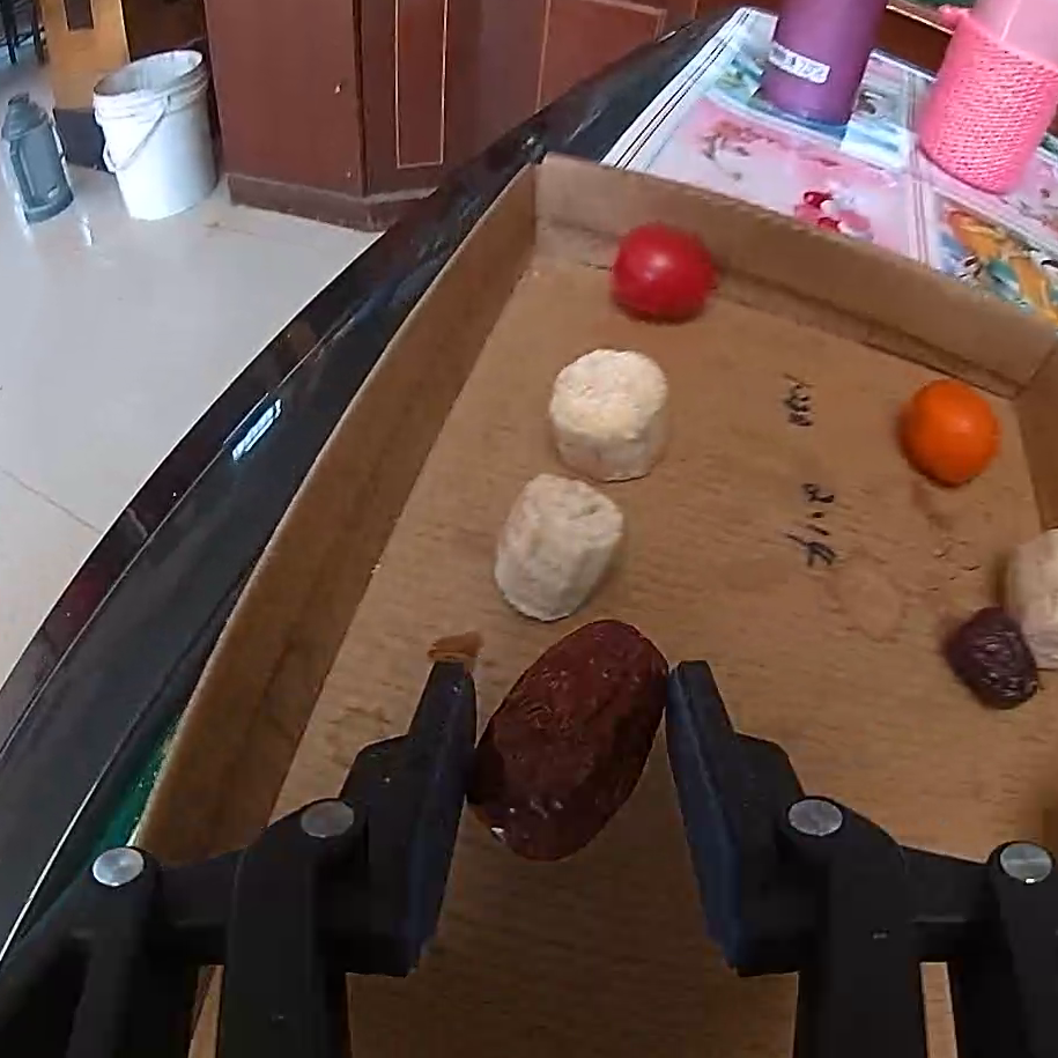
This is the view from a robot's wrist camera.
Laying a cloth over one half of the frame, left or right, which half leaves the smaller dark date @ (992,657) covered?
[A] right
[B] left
A
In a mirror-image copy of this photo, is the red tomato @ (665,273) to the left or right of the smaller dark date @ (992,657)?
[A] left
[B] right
B
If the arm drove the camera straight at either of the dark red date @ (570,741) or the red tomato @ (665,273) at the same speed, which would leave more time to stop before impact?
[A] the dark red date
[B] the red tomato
B
